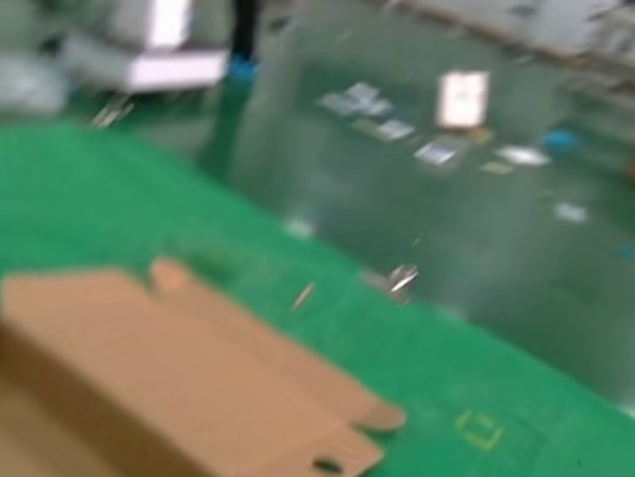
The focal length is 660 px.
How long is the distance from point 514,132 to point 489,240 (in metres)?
1.643

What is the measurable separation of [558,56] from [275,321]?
5336mm

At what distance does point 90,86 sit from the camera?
3.232m

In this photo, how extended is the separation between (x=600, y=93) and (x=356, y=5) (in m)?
2.391

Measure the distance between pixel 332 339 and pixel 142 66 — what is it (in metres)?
2.605

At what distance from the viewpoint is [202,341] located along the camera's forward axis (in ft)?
1.964

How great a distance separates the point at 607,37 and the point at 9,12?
4261 mm

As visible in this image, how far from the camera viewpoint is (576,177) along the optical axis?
12.101 feet

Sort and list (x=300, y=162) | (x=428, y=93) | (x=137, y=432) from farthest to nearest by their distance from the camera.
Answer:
(x=428, y=93) > (x=300, y=162) > (x=137, y=432)

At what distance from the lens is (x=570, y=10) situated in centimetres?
522.9

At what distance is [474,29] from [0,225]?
18.356 ft

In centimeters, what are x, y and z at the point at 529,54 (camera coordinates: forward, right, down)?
(548.2, 179.0, -154.7)

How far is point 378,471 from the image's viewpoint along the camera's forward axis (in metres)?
0.517

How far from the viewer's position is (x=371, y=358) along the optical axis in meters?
0.649

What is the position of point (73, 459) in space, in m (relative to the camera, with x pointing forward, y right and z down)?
(0.468, -0.170, 0.155)

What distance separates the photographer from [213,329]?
0.632m

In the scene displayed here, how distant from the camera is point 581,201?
11.211 ft

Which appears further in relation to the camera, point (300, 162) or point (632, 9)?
point (632, 9)

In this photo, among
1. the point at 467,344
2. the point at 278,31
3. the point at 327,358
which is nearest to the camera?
the point at 327,358

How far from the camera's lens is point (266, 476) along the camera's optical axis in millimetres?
441

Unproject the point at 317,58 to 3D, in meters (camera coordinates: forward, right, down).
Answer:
(4.627, 0.007, -1.249)

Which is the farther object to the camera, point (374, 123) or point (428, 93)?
point (428, 93)
